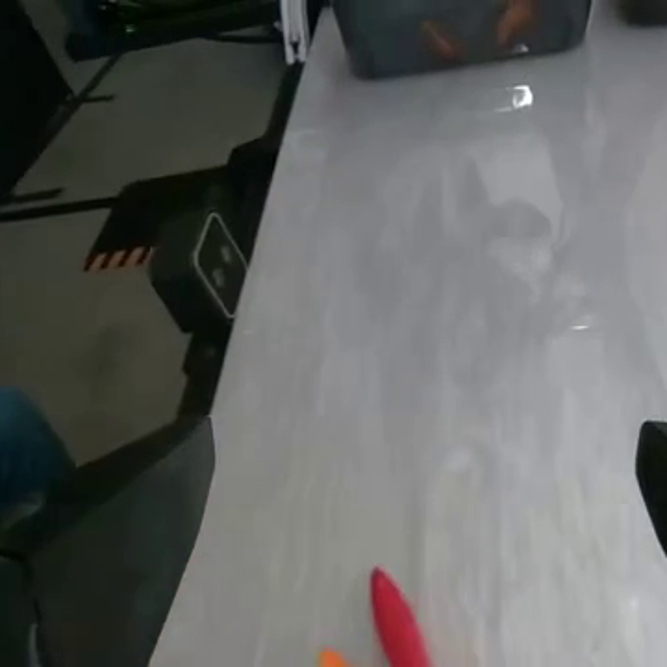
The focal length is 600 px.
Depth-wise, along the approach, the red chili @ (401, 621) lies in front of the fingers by 5.0 cm.
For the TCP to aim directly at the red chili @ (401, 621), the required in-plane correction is 0.2 cm left and 9.6 cm down.
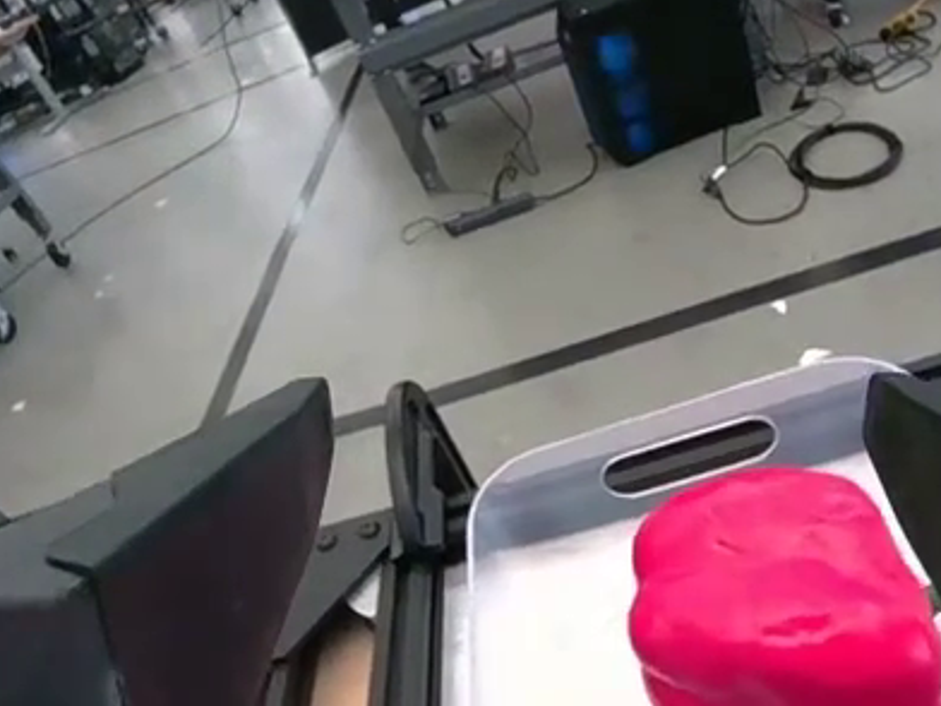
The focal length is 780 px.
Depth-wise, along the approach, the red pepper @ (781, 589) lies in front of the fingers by 5.8 cm.
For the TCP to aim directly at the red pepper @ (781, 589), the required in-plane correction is 5.4 cm right and 8.1 cm down.
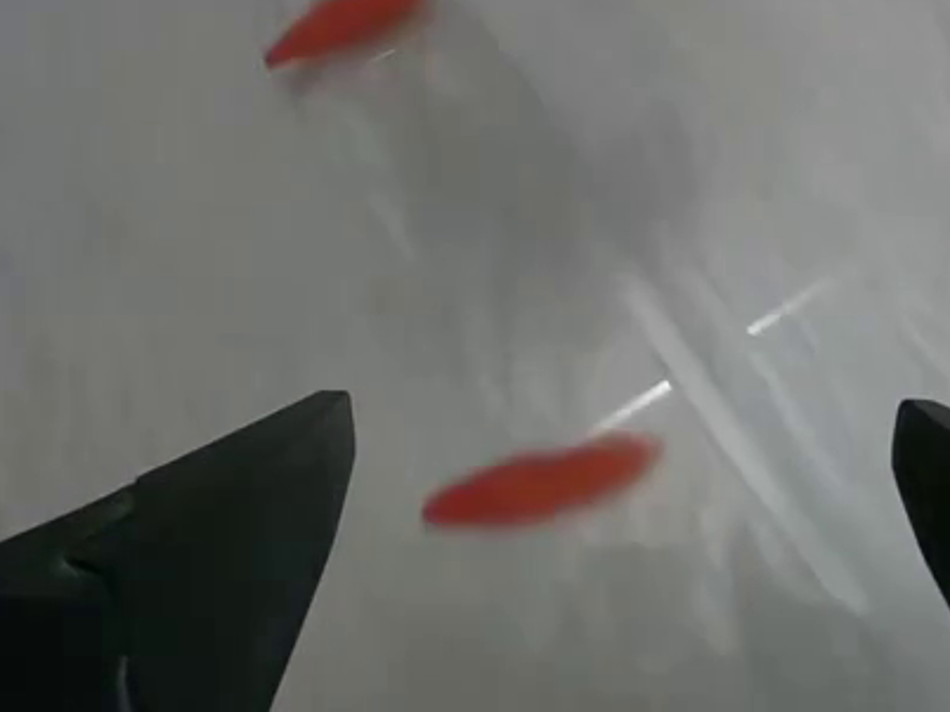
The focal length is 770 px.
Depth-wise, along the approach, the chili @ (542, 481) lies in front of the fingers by 6.5 cm.
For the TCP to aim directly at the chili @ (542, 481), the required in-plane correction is 1.4 cm left and 5.5 cm down.
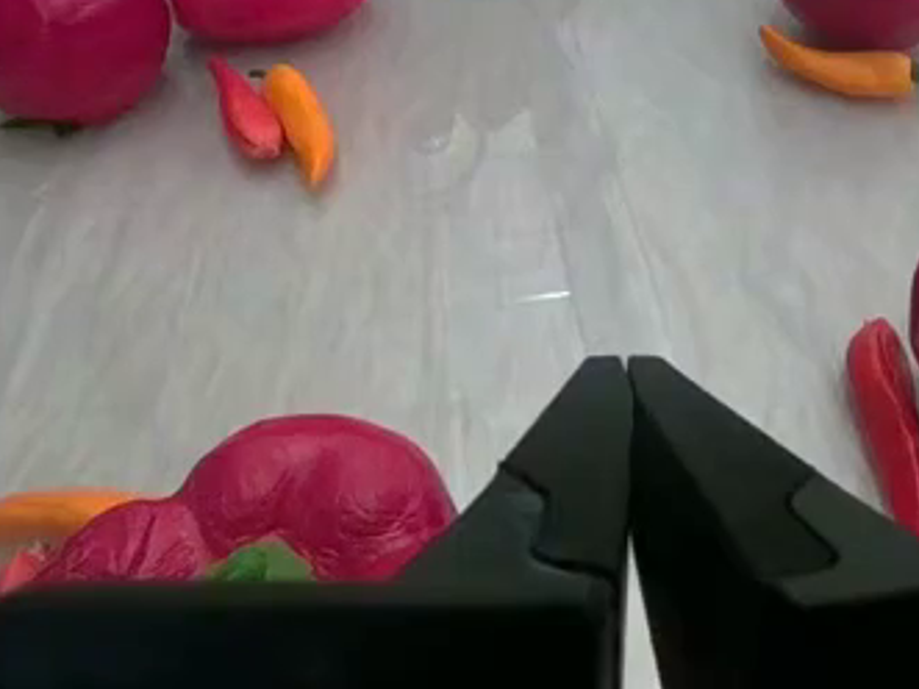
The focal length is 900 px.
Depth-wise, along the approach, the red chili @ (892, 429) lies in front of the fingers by 7.0 cm.
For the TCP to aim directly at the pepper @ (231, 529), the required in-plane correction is 4.9 cm left and 1.7 cm down.
